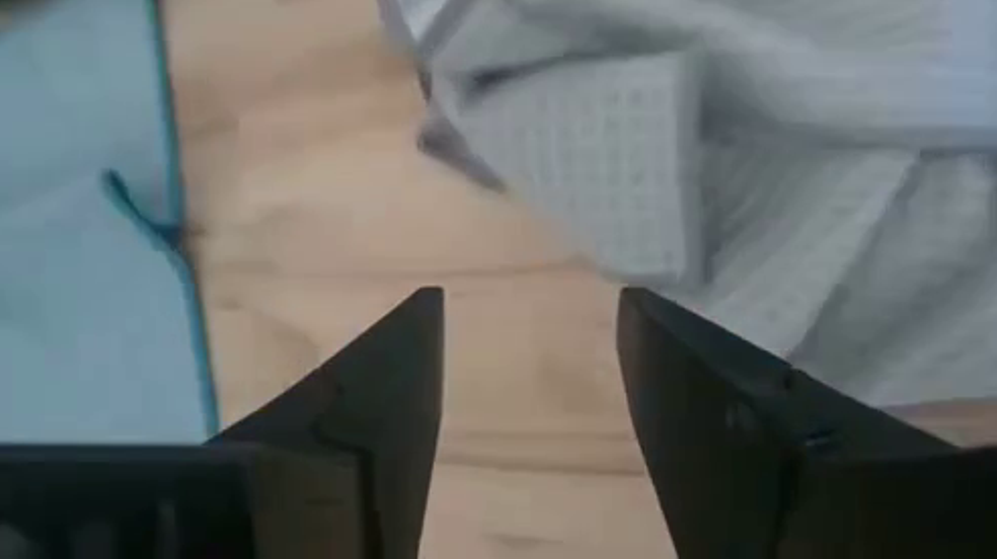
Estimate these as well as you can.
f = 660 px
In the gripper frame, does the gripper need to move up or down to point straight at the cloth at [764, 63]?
Up.

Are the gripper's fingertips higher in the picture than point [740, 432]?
Yes.

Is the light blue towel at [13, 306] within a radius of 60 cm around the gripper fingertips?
Yes.

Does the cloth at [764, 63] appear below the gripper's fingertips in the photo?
No.

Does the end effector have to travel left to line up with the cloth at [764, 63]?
No.

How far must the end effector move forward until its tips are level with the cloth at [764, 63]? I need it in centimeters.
Roughly 11.1 cm.

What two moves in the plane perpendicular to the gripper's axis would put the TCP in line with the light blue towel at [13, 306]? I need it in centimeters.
Left 25.4 cm; down 12.1 cm.

